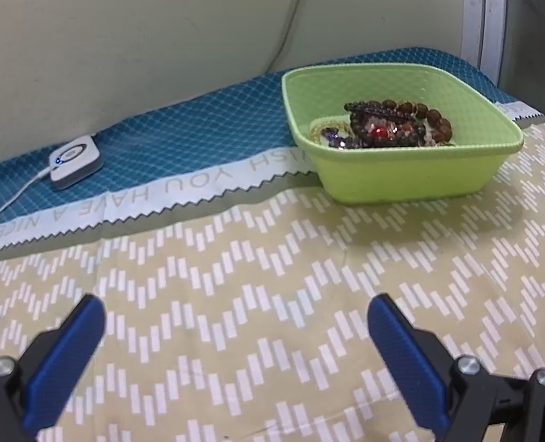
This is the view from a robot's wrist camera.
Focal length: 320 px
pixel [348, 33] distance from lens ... 38.6cm
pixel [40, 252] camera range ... 20.6cm
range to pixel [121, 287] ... 17.9cm
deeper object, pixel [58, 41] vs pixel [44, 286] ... Pixel [58, 41]
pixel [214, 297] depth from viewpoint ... 17.2cm
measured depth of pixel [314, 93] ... 29.9cm
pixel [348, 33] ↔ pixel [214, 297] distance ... 39.7cm
